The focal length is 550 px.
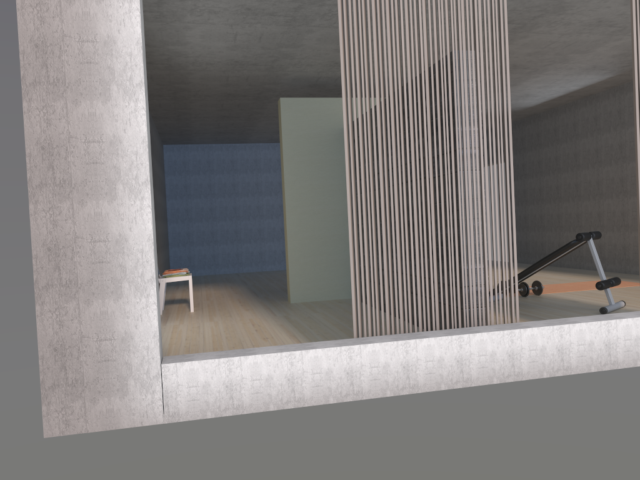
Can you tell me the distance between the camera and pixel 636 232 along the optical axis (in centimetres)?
795

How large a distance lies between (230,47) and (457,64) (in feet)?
9.49

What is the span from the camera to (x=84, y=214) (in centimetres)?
278

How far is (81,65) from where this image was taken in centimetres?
276

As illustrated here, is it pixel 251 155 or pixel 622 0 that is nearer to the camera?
pixel 622 0

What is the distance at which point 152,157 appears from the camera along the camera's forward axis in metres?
8.31

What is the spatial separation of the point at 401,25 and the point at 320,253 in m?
3.86

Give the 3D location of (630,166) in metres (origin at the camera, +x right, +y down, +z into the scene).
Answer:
(4.48, -1.06, 8.00)

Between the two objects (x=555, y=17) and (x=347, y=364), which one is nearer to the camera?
(x=347, y=364)

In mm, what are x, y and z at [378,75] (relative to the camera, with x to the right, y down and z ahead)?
(352, -992, 3340)

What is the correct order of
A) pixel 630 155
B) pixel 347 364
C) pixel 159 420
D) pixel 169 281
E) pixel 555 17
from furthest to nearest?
pixel 630 155
pixel 169 281
pixel 555 17
pixel 347 364
pixel 159 420

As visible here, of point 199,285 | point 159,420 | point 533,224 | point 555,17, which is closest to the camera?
point 159,420

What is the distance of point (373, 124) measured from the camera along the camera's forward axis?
3317mm

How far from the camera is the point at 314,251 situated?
687 cm

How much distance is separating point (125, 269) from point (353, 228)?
52.0 inches

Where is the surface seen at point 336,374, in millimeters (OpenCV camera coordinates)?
(92, 748, 3077)

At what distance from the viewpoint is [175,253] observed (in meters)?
11.6

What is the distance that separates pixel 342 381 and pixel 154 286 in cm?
115

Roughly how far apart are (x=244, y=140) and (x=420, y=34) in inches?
330

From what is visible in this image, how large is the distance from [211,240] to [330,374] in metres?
9.04

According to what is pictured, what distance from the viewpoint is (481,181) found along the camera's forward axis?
3.49 meters

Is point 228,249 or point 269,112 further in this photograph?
point 228,249

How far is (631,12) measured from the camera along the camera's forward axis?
12.2 feet
